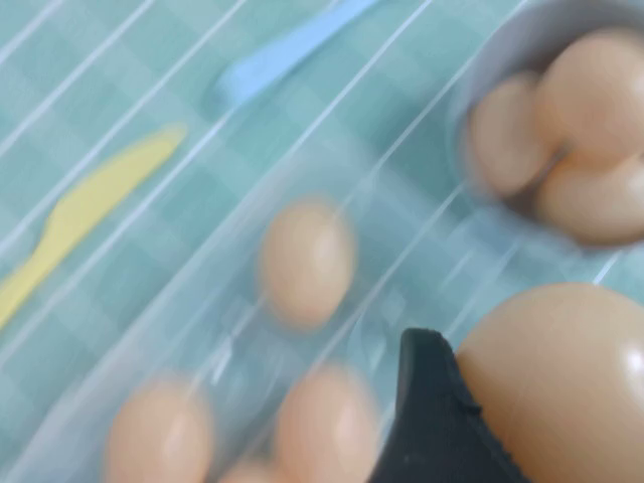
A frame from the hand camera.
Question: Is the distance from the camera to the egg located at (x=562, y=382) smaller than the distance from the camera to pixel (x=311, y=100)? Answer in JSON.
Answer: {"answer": true}

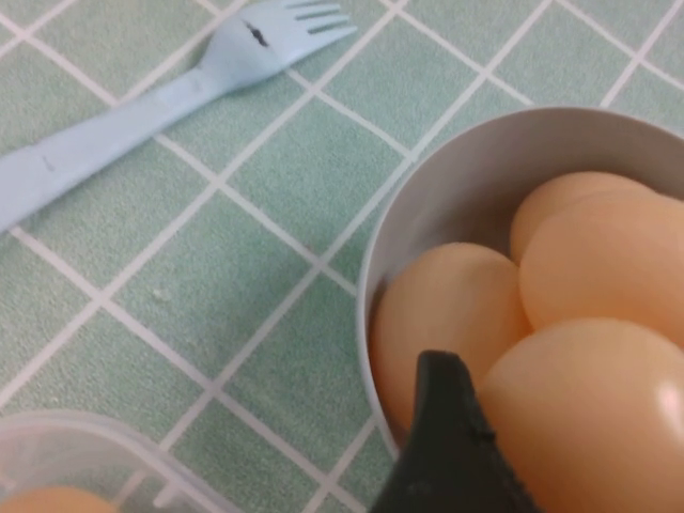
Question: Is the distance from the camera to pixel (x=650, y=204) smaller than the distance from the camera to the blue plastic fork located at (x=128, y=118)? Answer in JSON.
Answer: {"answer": true}

